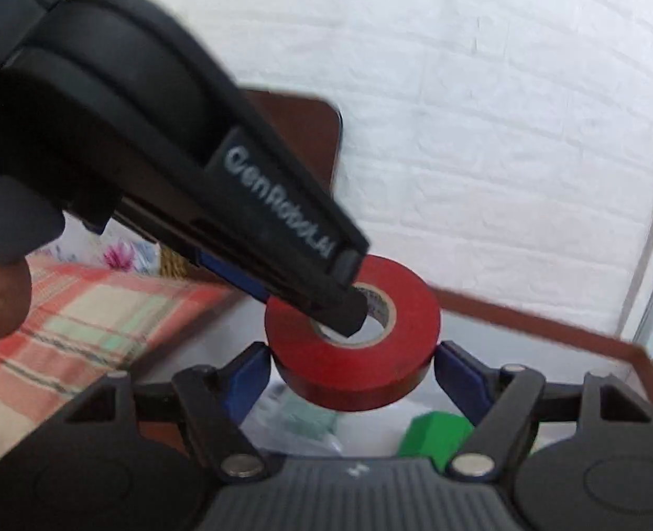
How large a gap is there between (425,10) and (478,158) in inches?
7.48

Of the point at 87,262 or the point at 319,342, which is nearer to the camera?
the point at 319,342

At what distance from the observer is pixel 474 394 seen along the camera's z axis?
0.098 m

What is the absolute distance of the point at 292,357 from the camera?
0.118 meters

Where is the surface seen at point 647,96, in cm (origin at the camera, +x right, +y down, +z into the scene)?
(44.5, -23.8, 36.9)

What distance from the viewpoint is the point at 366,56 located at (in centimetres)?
39.5

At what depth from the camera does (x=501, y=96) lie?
1.304ft

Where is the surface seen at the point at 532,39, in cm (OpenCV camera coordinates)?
(24.5, -27.6, 36.8)

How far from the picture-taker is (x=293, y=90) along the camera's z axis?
1.350 ft

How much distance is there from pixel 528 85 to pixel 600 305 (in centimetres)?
34.1

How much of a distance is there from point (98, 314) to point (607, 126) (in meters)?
0.651

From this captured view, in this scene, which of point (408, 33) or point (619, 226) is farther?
point (619, 226)

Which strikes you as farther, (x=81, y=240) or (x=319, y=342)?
(x=81, y=240)

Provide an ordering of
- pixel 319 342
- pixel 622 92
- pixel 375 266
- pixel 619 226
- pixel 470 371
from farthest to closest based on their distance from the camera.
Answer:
pixel 619 226, pixel 622 92, pixel 375 266, pixel 319 342, pixel 470 371

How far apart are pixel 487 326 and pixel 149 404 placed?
0.233m

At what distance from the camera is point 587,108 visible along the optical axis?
0.389m

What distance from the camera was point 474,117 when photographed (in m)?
0.409

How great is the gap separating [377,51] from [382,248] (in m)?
0.235

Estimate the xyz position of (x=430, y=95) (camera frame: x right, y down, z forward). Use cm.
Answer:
(11.6, -19.5, 40.5)

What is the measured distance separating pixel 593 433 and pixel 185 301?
0.401m

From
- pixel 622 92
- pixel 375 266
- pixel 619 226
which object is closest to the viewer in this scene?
pixel 375 266

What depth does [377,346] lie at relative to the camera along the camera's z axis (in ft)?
0.393

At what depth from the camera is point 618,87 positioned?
373mm
